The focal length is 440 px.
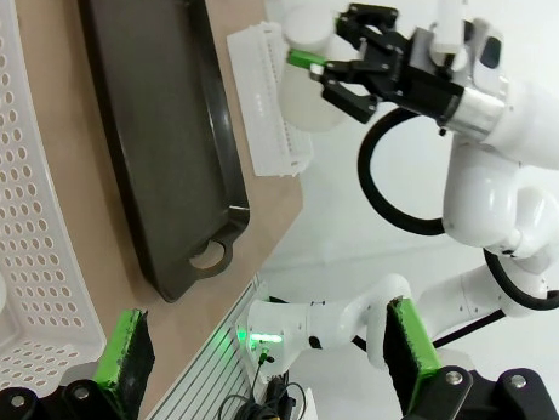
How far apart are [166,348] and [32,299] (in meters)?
0.23

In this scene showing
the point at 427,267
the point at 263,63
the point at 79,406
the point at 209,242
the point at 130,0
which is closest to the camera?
the point at 79,406

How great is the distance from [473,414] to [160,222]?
17.18 inches

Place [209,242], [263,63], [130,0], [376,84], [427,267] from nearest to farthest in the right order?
[376,84] < [130,0] < [209,242] < [263,63] < [427,267]

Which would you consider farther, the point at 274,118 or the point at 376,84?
the point at 274,118

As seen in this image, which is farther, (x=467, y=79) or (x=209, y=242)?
(x=209, y=242)

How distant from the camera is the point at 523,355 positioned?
1997mm

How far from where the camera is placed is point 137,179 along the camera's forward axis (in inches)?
17.91

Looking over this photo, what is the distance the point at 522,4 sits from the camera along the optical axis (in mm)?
1369

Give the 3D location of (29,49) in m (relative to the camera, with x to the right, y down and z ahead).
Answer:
(-0.212, -0.135, 0.314)

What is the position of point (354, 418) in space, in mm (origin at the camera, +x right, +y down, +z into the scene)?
(422, 1138, 2205)

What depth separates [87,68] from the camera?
0.39 m

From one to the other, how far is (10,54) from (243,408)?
100.1 cm

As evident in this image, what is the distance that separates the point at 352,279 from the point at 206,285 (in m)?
1.46

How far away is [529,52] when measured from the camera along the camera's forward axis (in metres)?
1.44

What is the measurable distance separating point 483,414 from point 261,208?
28.73 inches

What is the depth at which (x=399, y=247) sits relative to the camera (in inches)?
72.99

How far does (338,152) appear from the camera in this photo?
1.72 m

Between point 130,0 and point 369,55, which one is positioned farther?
point 130,0

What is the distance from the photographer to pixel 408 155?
5.387 feet

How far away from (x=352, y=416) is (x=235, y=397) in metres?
1.47

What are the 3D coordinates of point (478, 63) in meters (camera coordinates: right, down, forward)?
(0.190, -0.135, 0.372)

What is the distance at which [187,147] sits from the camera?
566 mm
